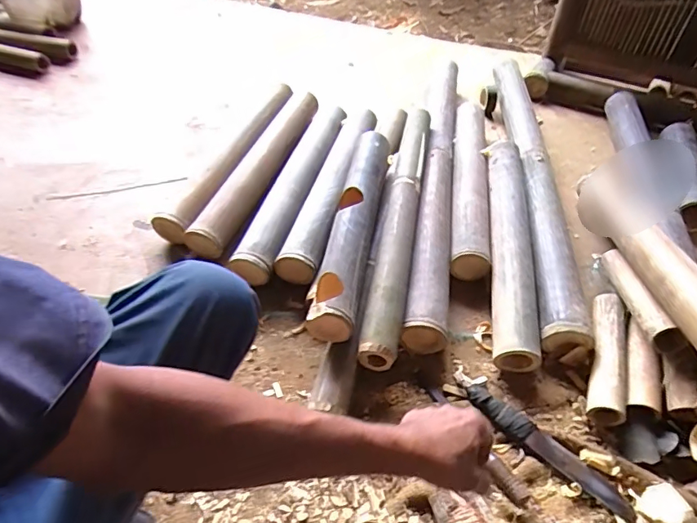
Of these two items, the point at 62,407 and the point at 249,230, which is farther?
the point at 249,230

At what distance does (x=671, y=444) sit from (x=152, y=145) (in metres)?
1.20

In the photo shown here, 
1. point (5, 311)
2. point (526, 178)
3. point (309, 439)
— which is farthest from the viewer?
point (526, 178)

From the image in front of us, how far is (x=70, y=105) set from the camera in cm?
121.8

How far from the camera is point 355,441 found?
1.269 ft

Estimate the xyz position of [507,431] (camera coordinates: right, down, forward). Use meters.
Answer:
(0.233, 0.250, 0.682)

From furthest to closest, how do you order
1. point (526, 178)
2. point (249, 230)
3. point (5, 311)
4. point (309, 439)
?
point (526, 178), point (249, 230), point (309, 439), point (5, 311)

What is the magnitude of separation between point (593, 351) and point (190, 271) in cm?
64.4

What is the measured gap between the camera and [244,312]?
456 millimetres

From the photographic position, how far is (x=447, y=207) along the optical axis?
0.92m

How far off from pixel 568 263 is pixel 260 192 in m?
0.62

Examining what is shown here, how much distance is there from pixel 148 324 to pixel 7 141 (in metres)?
1.02

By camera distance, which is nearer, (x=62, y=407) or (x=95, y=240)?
(x=62, y=407)

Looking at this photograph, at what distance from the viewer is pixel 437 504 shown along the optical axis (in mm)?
579

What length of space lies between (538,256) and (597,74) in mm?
867

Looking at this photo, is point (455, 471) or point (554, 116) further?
point (554, 116)

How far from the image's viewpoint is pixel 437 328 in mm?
727

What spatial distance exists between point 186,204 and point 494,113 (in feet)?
2.76

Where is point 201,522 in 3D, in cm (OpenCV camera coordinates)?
(-19.1, 34.0, 60.4)

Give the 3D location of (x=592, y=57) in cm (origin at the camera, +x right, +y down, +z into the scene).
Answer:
(71.0, -59.3, 135.0)

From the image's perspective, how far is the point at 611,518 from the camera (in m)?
0.61

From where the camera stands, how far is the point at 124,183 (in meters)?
1.03

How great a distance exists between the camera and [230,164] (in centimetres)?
98.7
